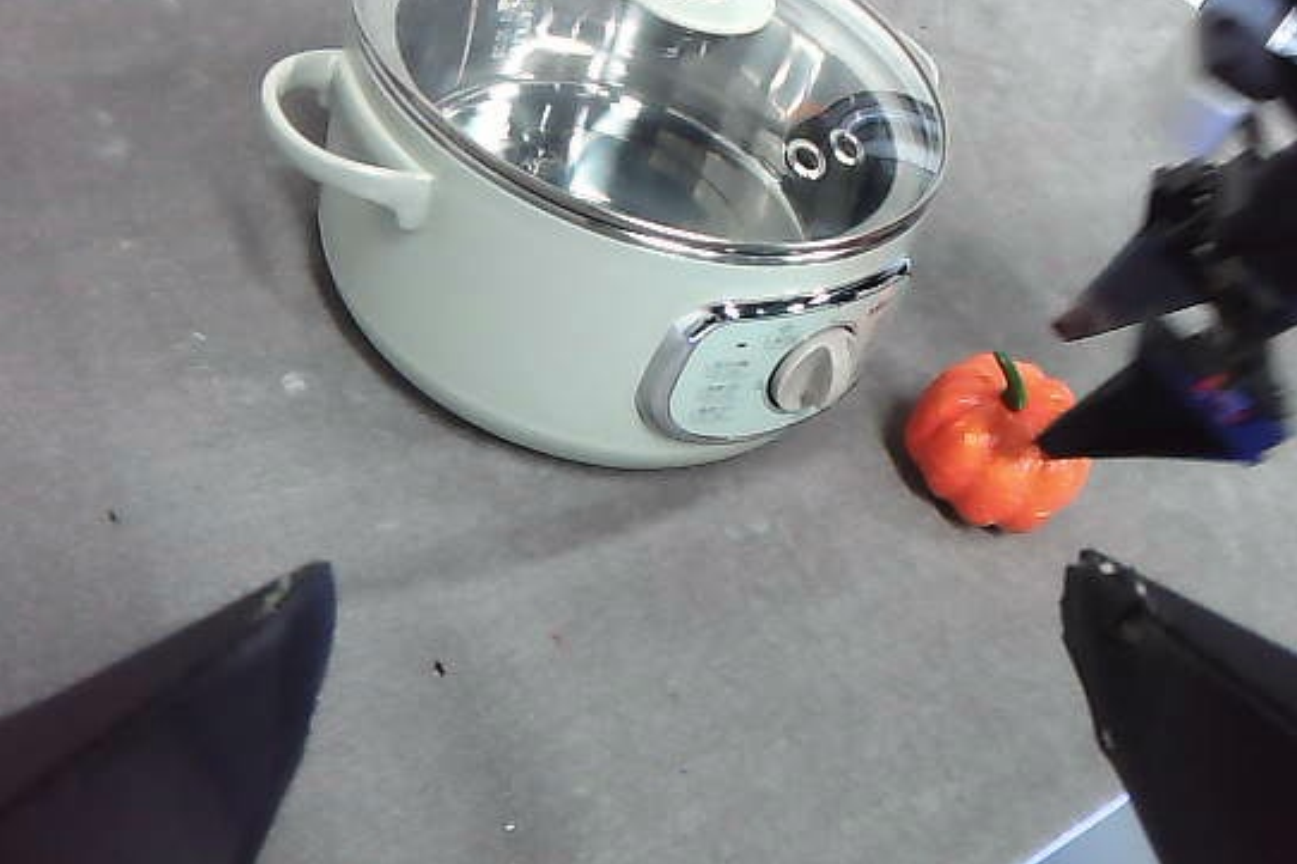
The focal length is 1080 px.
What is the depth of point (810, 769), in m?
0.394
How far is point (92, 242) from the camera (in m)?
0.452
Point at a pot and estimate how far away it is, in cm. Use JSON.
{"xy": [711, 252], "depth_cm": 35.2}
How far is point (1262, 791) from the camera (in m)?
0.095
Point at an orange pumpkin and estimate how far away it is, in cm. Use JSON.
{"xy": [977, 424], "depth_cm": 47.1}
